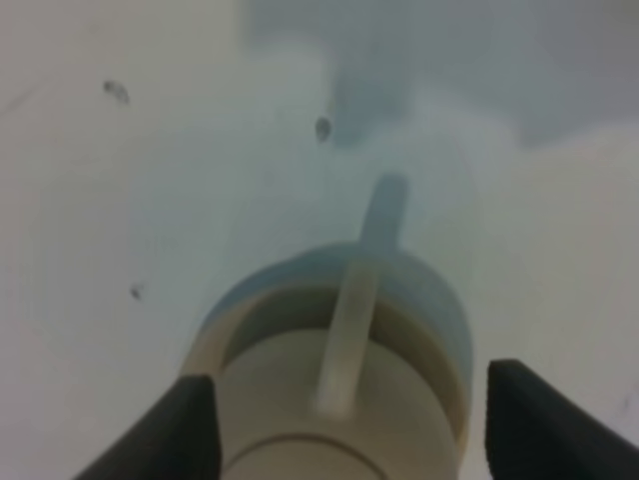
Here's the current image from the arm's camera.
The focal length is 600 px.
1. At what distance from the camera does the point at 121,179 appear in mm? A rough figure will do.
217 mm.
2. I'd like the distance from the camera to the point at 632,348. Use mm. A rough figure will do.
211 mm.
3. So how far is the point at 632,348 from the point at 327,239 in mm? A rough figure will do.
112 mm.
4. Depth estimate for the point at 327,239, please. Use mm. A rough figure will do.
213 mm.
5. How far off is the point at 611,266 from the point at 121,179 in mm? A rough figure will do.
172 mm.
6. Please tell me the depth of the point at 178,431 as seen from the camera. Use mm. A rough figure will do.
95 mm.
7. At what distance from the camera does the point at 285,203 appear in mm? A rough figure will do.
212 mm.
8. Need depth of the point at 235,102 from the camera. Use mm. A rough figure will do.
206 mm.
